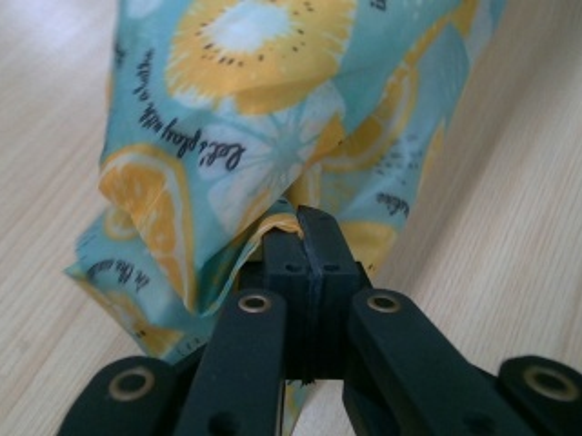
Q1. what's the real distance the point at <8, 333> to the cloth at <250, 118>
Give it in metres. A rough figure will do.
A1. Around 0.17 m, point to point.

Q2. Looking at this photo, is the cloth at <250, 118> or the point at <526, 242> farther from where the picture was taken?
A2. The point at <526, 242> is the more distant one.

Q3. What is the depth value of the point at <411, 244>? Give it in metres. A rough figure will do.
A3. 0.17 m.

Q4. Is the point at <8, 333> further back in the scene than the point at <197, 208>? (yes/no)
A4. Yes

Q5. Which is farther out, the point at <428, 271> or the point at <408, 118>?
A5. That's the point at <428, 271>.

